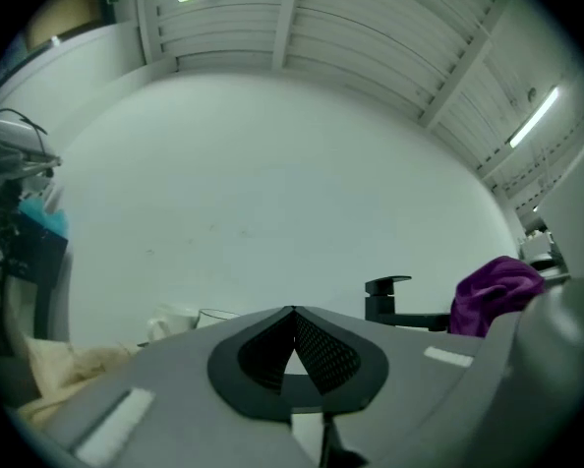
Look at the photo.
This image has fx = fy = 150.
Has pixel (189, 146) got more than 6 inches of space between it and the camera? yep
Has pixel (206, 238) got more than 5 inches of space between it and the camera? yep
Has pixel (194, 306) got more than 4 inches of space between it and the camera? yep
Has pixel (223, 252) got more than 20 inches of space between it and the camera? nope
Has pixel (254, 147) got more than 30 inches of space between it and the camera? nope
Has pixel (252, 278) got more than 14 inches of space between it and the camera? nope
